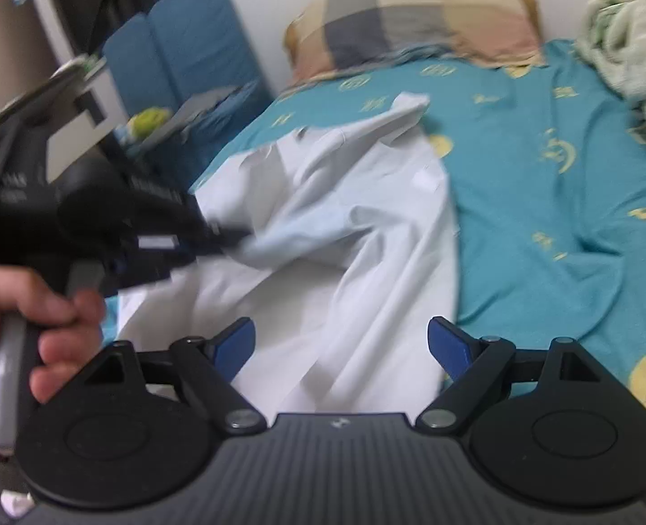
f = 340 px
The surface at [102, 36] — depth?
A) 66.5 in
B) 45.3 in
B) 45.3 in
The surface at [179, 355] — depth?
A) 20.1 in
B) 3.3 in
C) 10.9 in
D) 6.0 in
B) 3.3 in
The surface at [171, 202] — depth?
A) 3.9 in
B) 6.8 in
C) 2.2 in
B) 6.8 in
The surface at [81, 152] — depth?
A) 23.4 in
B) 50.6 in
A) 23.4 in
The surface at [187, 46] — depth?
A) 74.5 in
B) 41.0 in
B) 41.0 in
